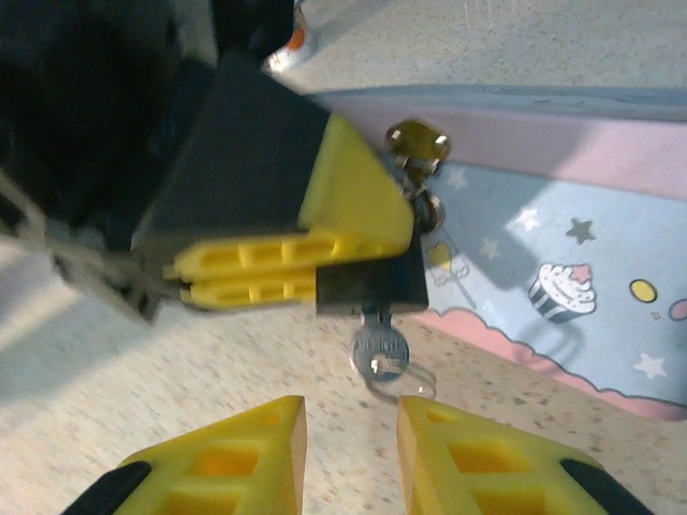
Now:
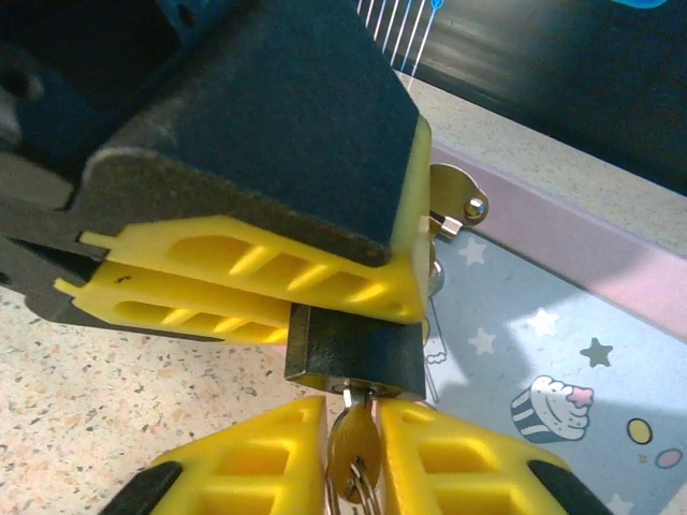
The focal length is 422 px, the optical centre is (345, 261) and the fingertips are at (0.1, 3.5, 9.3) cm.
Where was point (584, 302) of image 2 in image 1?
[553, 189]
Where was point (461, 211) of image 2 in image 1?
[432, 152]
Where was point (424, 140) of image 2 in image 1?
[334, 132]
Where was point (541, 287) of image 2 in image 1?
[516, 188]
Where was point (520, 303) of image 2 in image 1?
[505, 207]
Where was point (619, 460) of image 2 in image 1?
[635, 322]
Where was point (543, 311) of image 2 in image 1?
[525, 209]
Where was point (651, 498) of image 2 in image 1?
[678, 350]
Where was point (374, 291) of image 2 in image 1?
[336, 246]
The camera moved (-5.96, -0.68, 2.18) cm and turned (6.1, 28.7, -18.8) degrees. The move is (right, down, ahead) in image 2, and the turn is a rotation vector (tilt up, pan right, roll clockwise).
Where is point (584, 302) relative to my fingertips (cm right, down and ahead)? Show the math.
In image 1: (553, 189)
Lens distortion: small
With the camera's turn undone = (553, 189) rotated by (-6.1, -28.7, 18.8) degrees = (333, 270)
Shift in x = 333 - 584 = -251 px
Pixels from centre = 333 - 345 = -12 px
Depth = (focal length * move right - pixels from centre * move ahead) / shift = (422 * (-5.96) - (-12) * 2.18) / (-251) = (-2515.12 - (-26.16)) / (-251) = -2488.96 / (-251) = 9.9 cm
Right of the camera = (x - centre x) * depth / focal length = (584 - 345) * 9.9 / 422 = 5.6 cm
Down from the camera = (y - centre y) * depth / focal length = (302 - 261) * 9.9 / 422 = 1.0 cm
Offset = (right, down, depth) - fingertips = (5.6, 1.0, 9.9) - (0.1, 3.5, 9.3) = (5.5, -2.5, 0.6) cm
Is that point where the fingertips would close? no
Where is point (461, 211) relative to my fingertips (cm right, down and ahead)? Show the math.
In image 1: (432, 152)
Lens distortion: small
With the camera's turn undone = (432, 152) rotated by (-6.1, -28.7, 18.8) degrees = (243, 197)
Shift in x = 243 - 461 = -218 px
Pixels from centre = 243 - 345 = -102 px
Depth = (focal length * move right - pixels from centre * move ahead) / shift = (422 * (-5.96) - (-102) * 2.18) / (-218) = (-2515.12 - (-222.36)) / (-218) = -2292.76 / (-218) = 10.5 cm
Right of the camera = (x - centre x) * depth / focal length = (461 - 345) * 10.5 / 422 = 2.9 cm
Down from the camera = (y - centre y) * depth / focal length = (211 - 261) * 10.5 / 422 = -1.2 cm
Offset = (right, down, depth) - fingertips = (2.9, -1.2, 10.5) - (0.1, 3.5, 9.3) = (2.8, -4.7, 1.2) cm
Is that point where the fingertips would close? no
